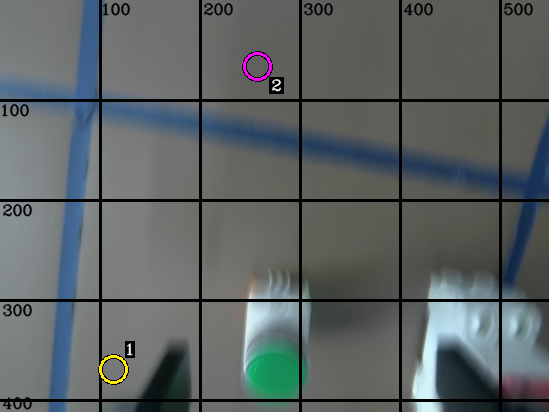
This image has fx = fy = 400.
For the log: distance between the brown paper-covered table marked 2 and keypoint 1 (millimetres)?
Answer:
approximately 184 millimetres
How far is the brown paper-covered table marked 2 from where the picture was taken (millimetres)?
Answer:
approximately 200 millimetres
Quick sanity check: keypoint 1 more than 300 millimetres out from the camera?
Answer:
nope
